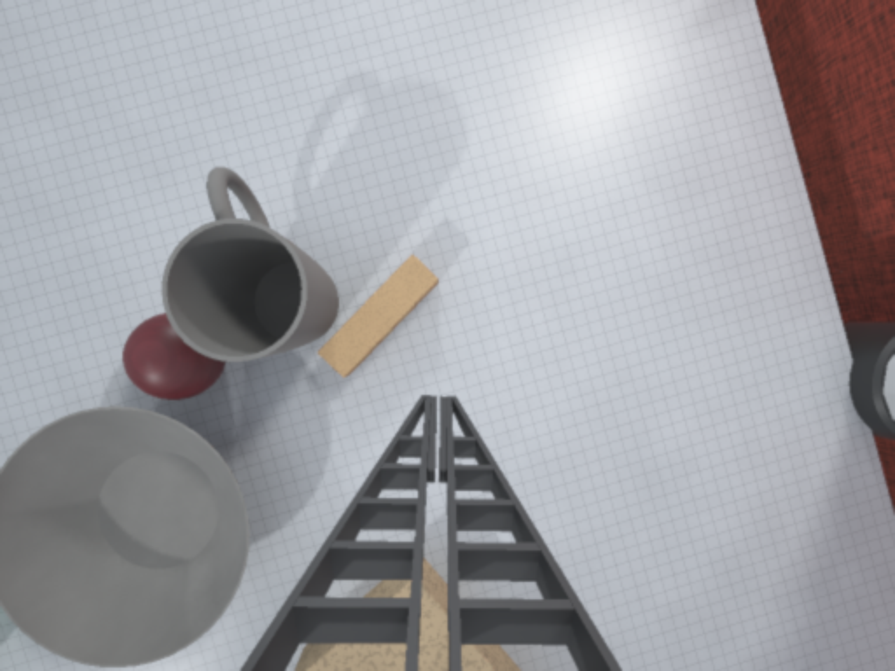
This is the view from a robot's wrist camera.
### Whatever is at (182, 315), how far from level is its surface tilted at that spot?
88 degrees

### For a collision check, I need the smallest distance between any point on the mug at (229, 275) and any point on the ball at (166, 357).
15 millimetres

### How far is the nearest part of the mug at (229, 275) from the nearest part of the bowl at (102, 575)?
60 millimetres

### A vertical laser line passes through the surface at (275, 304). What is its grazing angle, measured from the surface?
90 degrees

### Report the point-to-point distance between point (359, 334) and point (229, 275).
87 millimetres

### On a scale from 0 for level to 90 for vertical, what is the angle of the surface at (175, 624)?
49 degrees

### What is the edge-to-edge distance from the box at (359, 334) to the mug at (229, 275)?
7 millimetres

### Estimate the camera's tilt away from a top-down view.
2 degrees

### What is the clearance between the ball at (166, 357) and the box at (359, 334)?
60 millimetres

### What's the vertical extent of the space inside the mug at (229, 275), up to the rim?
92 millimetres

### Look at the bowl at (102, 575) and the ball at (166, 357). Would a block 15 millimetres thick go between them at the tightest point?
No

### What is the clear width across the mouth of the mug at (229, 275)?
66 millimetres

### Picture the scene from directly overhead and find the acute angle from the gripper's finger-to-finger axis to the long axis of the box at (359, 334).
47 degrees

